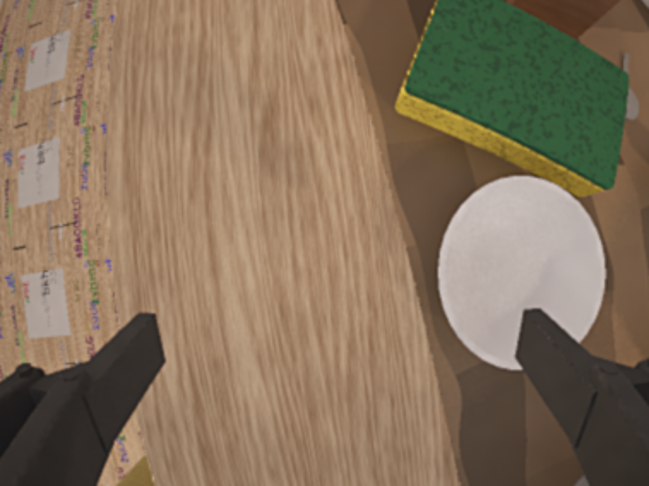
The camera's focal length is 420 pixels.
Would the sponge at <518, 89> be more than 24 cm from the camera in this shot? (Y/N) N
Distance of the spot at <490, 40> from the lens, in centimeters? Leave out the unit. 17.0
How far is it from the bowl at <519, 266> over to the spot at <490, 40>, in centimeters? Leave out the unit. 11.0
I'd like to know the distance between the spot at <399, 59> and the sponge at <518, 89>. Report lengths in centimeters. Leave out the unit. 6.3
What's the distance from my viewpoint to the bowl at <519, 266>, in centimeters? Leave out the unit. 18.7
Find the depth of the spot at <399, 59>. Report lengths in centimeters. Leave out the unit. 19.8
